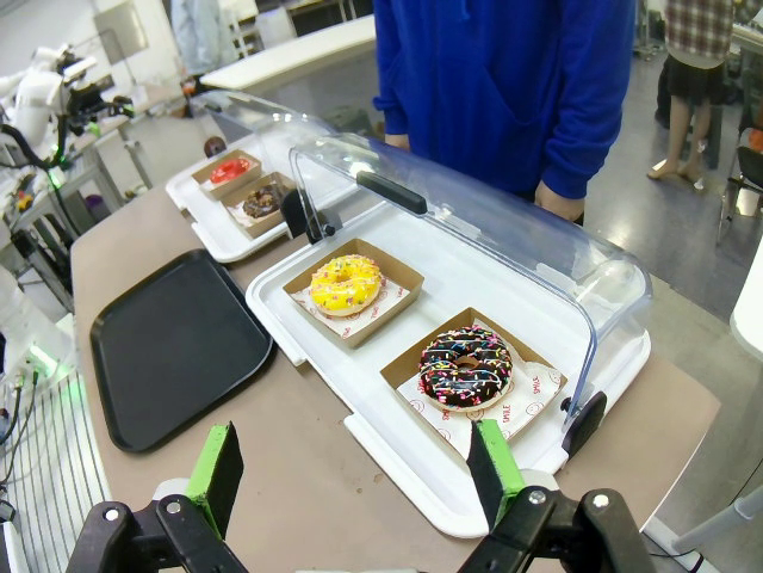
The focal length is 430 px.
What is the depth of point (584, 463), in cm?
35.6
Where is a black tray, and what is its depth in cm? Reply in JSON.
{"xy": [179, 340], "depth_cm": 58.7}
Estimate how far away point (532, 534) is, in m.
0.077
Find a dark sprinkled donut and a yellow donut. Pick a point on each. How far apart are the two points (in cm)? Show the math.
Dark sprinkled donut: at (465, 367), depth ~ 42.2 cm
Yellow donut: at (346, 285), depth ~ 54.1 cm
Offset in the image plane ~ 15.3 cm
Depth offset = 54.1 - 42.2 = 11.9 cm
Distance = sqrt(offset in the image plane**2 + depth offset**2) = sqrt(15.3**2 + 11.9**2) = 19.4 cm
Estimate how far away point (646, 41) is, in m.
3.013
